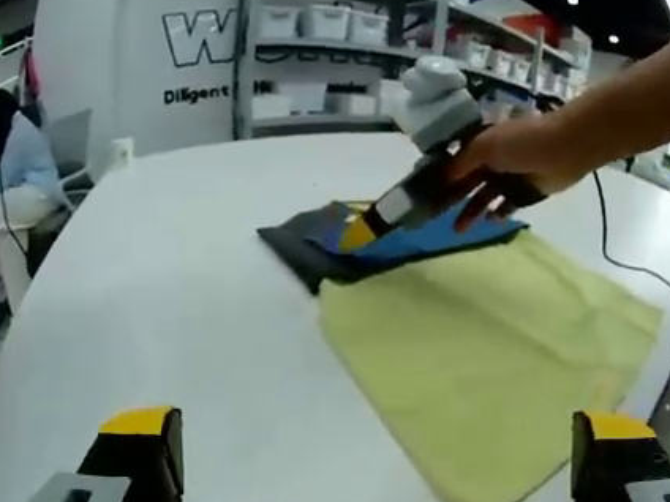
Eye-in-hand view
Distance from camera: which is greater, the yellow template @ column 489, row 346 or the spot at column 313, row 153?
I think the spot at column 313, row 153.
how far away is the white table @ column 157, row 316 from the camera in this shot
Close to 27.4 cm.
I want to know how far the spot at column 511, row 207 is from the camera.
It's about 28.9 cm away.
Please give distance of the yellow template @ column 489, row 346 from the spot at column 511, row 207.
It comes to 13.7 cm.
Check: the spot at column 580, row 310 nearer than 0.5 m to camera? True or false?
True.
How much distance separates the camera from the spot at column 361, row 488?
14.9 cm.
